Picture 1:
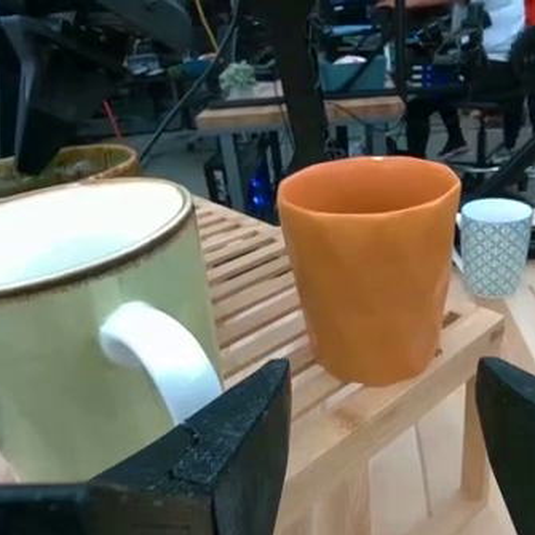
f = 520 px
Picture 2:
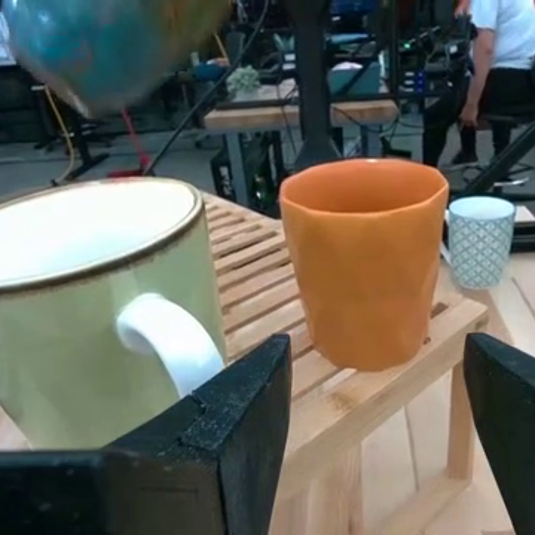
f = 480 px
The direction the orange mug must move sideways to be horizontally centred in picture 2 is left.
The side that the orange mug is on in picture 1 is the right.
